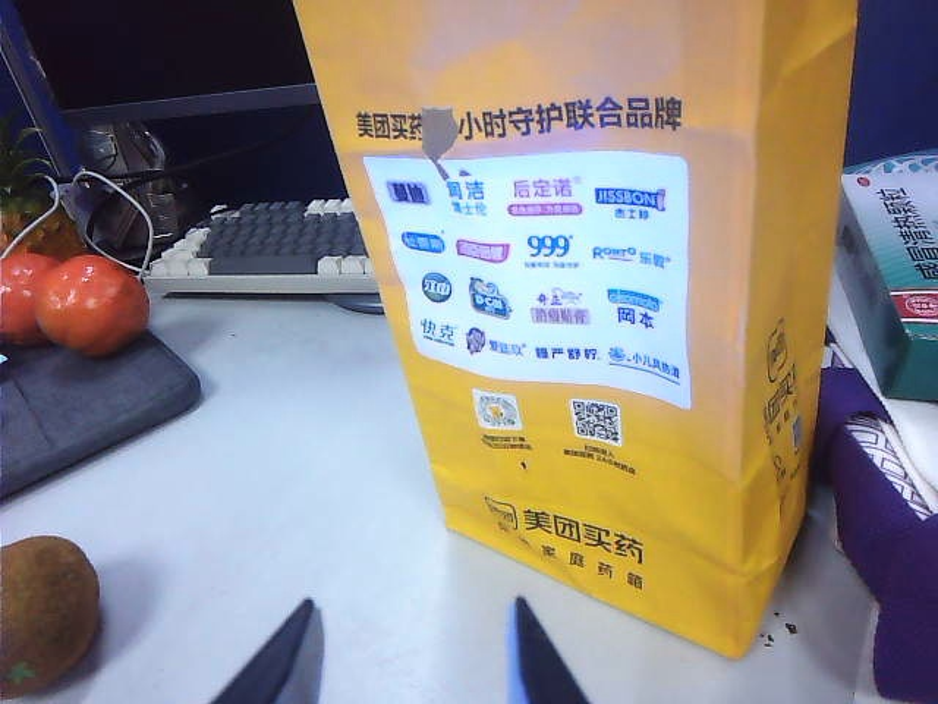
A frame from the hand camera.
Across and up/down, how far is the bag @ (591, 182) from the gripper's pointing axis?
0.039 metres to the right / 0.022 metres up.
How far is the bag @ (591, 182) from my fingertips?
0.137 metres.
